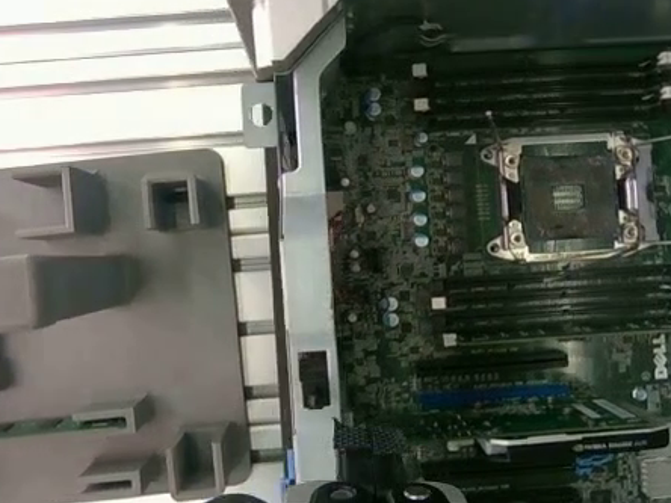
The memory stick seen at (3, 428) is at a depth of thirty-six centimetres.
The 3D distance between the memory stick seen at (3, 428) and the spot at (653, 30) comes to forty-five centimetres.
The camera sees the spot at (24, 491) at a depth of thirty-seven centimetres.
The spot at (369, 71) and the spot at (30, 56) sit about twenty-two centimetres from each other.
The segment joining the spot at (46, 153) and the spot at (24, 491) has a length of twenty-one centimetres.
